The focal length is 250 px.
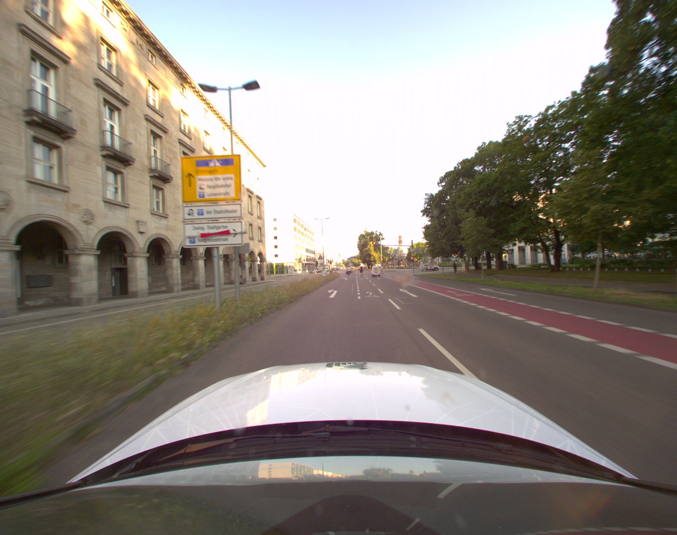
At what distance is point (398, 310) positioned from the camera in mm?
8817

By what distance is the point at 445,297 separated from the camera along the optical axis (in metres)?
12.2

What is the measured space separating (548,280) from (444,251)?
13299 millimetres

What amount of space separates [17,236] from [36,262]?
4.87 meters

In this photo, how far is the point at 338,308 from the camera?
969cm

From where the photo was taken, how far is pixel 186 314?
6540mm

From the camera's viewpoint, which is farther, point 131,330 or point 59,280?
point 59,280

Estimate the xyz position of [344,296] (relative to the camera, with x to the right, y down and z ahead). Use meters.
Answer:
(0.06, 1.60, 13.42)

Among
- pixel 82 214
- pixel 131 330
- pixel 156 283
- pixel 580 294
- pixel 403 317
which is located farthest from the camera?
pixel 156 283

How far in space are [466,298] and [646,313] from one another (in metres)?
5.40

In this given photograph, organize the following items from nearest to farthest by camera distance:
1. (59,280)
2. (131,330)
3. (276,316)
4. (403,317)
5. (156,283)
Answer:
(131,330)
(403,317)
(276,316)
(59,280)
(156,283)

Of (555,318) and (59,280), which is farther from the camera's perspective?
(59,280)

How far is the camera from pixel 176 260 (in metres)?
22.3

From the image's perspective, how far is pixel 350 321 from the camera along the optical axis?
24.0 feet

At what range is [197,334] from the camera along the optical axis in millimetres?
4781

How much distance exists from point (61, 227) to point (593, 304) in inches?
1001

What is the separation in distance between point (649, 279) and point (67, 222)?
32312 mm

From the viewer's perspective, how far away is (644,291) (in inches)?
439

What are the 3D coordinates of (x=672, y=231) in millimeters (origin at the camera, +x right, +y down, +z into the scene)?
(20109, -2090, 15465)

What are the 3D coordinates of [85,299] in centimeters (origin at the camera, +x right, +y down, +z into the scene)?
(-1497, 193, 1470)

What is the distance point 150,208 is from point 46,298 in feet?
27.0

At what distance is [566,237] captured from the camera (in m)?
13.2

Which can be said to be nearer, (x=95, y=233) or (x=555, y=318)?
(x=555, y=318)
